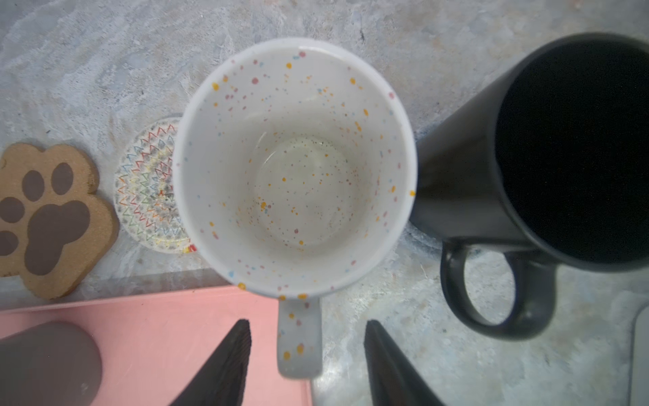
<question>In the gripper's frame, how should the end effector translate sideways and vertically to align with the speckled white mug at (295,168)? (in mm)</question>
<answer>left: 7 millimeters, then up: 32 millimeters</answer>
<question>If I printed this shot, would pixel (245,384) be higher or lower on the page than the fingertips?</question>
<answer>lower</answer>
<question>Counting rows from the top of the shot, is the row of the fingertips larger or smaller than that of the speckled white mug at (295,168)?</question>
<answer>larger</answer>
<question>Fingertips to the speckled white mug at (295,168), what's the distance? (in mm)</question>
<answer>roughly 109 millimeters</answer>
